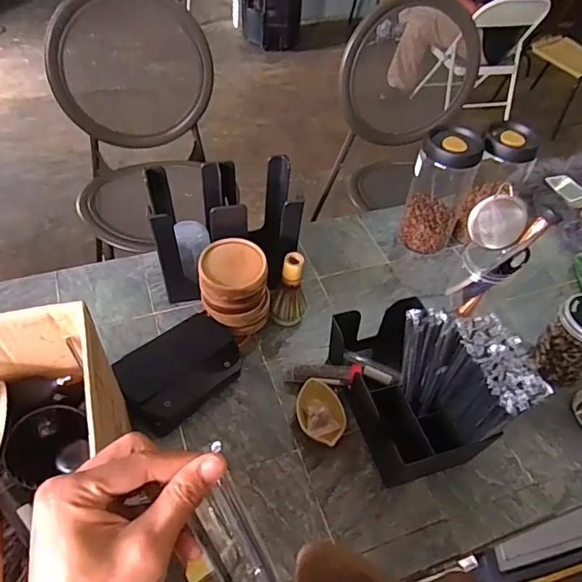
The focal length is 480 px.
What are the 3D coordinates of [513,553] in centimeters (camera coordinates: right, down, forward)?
(41.7, 49.1, 90.6)

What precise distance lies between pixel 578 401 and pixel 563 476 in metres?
0.126

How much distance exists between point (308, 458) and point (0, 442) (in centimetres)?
38.1

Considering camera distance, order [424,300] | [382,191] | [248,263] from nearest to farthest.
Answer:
[248,263] → [424,300] → [382,191]

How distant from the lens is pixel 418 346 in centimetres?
61.4

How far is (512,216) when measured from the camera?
77.1 centimetres

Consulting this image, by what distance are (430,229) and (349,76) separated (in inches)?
26.36

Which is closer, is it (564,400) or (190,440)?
(190,440)

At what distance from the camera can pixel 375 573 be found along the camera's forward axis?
13.06 inches

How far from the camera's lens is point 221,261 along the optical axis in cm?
70.7

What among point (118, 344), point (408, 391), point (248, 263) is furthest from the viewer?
point (118, 344)

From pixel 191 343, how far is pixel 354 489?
12.45 inches

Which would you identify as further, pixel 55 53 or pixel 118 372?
pixel 55 53

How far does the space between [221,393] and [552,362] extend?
0.527m

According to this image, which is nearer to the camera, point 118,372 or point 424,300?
point 118,372

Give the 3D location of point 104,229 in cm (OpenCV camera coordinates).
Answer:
(-48.7, -16.1, 126.2)

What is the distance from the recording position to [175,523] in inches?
10.02

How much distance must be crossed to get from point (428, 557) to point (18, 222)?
2.509 meters

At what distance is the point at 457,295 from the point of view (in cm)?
87.8

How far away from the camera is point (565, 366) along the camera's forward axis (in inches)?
29.83

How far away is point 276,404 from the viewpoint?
733 millimetres

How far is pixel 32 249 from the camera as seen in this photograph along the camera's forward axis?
2360 mm

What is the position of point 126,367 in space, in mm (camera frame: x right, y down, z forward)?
(-235, 109, 690)
